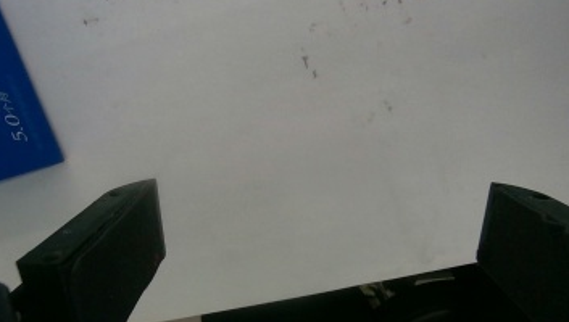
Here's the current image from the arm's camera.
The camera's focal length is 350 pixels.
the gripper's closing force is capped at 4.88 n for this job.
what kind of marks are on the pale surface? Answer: small dark smudges and specks
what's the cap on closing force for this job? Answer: 4.88 n
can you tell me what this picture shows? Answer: a mostly bare, pale surface seen between two dark gripper fingers, with part of a blue item at the left edge.
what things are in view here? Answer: white surface, blue item with white print, two black gripper fingers
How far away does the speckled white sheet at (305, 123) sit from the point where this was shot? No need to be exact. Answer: 23 cm
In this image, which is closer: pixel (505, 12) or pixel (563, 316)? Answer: pixel (563, 316)
